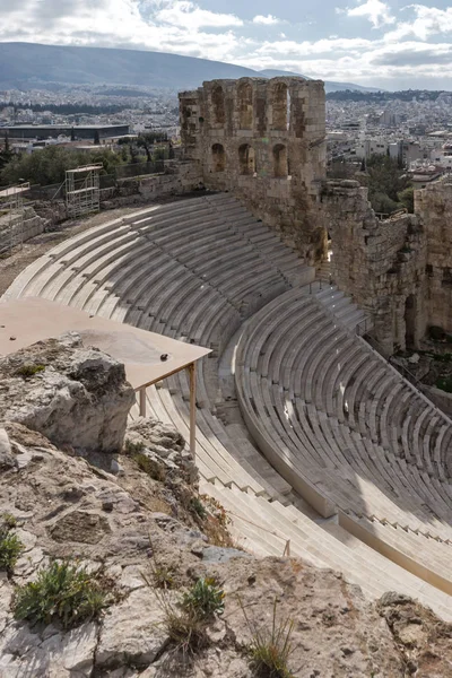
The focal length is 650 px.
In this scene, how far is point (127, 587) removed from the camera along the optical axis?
13.8 ft

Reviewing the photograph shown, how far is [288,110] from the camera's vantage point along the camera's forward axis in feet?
78.8

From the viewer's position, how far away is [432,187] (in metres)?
22.5

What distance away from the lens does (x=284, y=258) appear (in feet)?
74.0

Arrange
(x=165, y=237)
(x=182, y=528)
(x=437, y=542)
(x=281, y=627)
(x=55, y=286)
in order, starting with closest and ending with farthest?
(x=281, y=627), (x=182, y=528), (x=437, y=542), (x=55, y=286), (x=165, y=237)

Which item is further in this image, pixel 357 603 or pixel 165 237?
pixel 165 237

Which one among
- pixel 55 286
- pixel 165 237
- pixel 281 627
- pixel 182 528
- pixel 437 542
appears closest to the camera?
pixel 281 627

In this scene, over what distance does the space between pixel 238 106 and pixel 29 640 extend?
22804 mm

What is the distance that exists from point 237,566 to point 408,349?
776 inches

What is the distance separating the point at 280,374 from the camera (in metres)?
16.4

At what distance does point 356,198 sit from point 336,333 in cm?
507

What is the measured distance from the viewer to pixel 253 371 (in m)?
15.7

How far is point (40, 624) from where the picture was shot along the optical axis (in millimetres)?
3912

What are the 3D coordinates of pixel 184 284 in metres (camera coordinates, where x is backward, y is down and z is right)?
(-18.45, -1.56, -1.17)

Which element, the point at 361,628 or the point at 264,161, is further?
the point at 264,161

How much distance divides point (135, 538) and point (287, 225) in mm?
19878

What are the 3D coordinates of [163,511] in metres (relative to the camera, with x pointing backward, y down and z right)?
(-6.09, 1.61, -0.59)

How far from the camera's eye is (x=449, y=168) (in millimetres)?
69688

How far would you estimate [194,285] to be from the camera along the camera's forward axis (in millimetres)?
18578

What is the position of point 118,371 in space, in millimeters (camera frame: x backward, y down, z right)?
(-6973, 345, -1157)

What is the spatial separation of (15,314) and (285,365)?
8556mm

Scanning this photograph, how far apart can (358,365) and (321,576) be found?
14.6 m

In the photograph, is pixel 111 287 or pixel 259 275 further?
pixel 259 275
